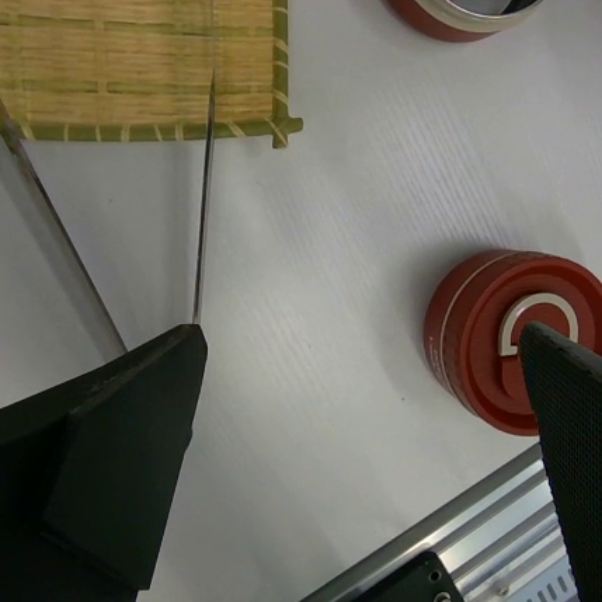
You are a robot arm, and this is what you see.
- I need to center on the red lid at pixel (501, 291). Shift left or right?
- Hmm, right.
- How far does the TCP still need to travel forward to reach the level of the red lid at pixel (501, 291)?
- The red lid at pixel (501, 291) is 0.124 m ahead.
